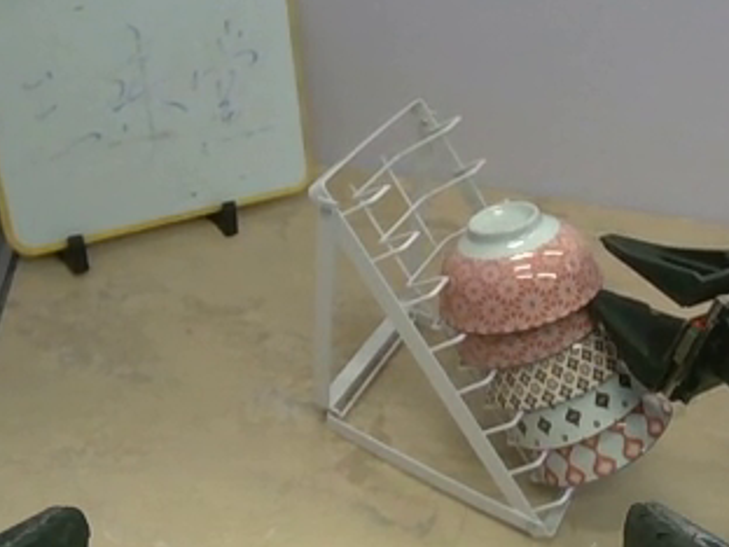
From the red flower-patterned top bowl seen at <519, 279> to point <325, 323> it is 15.1 centimeters.
The red flower-patterned top bowl seen at <519, 279> sits 59.5 centimeters from the camera.
As far as I can tell, the wood-framed whiteboard seen at <132, 97> is 79.2 centimeters from the camera.
In camera coordinates, point <594, 356> has a depth of 61.5 centimeters.
